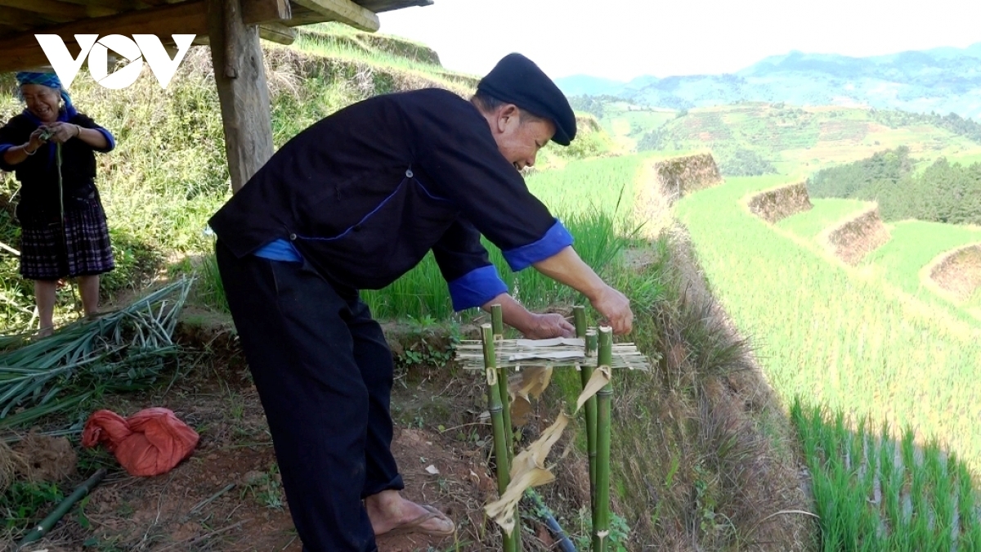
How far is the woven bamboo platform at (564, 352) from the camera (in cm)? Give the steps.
Edges: (454, 359), (650, 358)
True size: about 40.0 cm
Size in the image = sqrt((650 - 454)^2 + (359 - 358)^2) = 196 px
Focal length: about 670 px
Depth = focal length * true size / size in the image = 670 * 40.0 / 196 = 136.7 cm
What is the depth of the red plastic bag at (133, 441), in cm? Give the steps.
Edges: (81, 443), (199, 438)
True size: about 39.3 cm
Size in the image = sqrt((199 - 81)^2 + (443 - 438)^2) = 118 px
Depth = focal length * true size / size in the image = 670 * 39.3 / 118 = 223.1 cm
